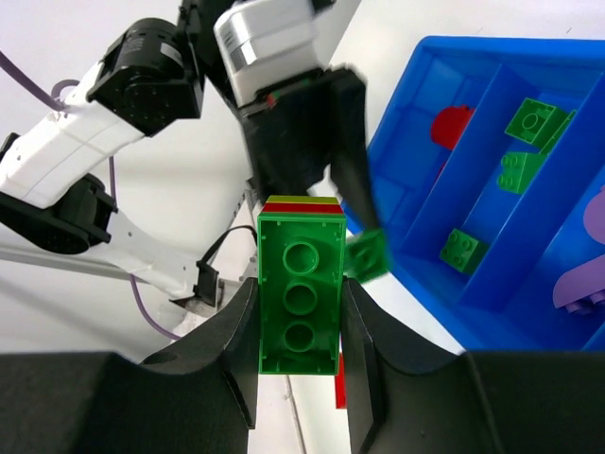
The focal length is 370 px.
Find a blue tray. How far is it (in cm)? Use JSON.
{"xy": [496, 307], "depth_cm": 29.6}
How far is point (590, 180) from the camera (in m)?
0.266
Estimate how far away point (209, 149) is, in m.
0.883
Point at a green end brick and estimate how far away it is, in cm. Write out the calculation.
Location: (463, 253)
Edges: (455, 268), (471, 236)
Size in the image = √((471 − 455)² + (268 − 236)²) = 36 px
Real size ≈ 3.1 cm
Depth = focal length × real size / size in the image = 370 × 3.1 / 36 = 31.9 cm
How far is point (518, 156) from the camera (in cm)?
28.5
